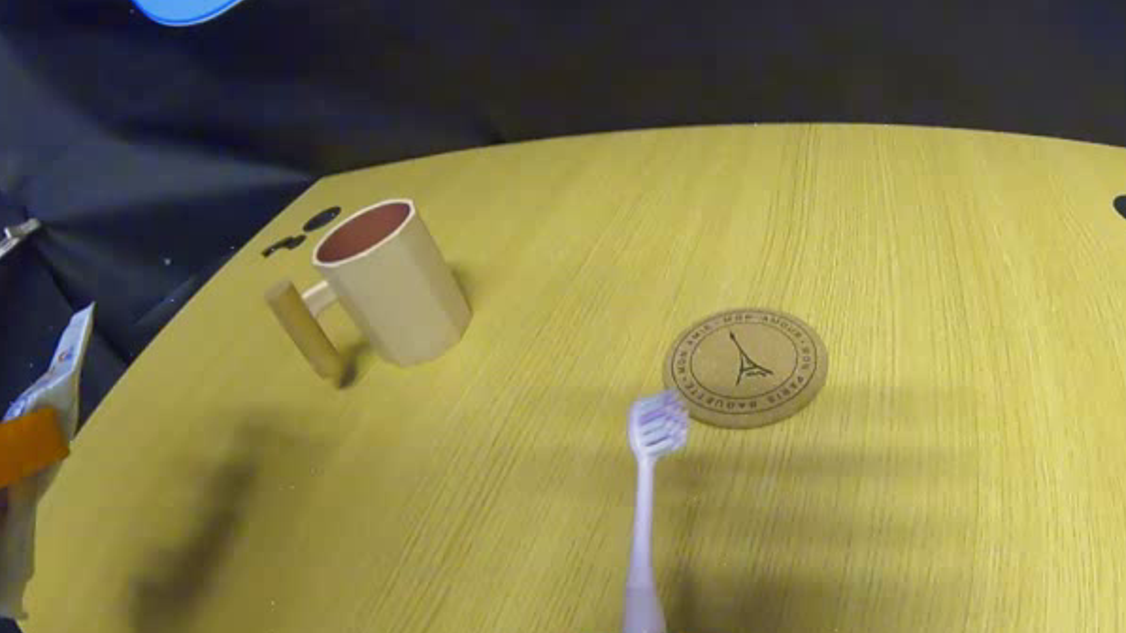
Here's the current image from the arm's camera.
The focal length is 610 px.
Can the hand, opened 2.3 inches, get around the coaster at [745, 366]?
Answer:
no
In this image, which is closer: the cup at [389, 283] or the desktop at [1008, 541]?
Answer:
the desktop
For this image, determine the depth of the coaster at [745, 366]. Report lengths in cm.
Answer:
34.3 centimetres
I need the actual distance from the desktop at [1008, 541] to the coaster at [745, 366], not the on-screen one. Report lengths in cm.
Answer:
18.1 centimetres
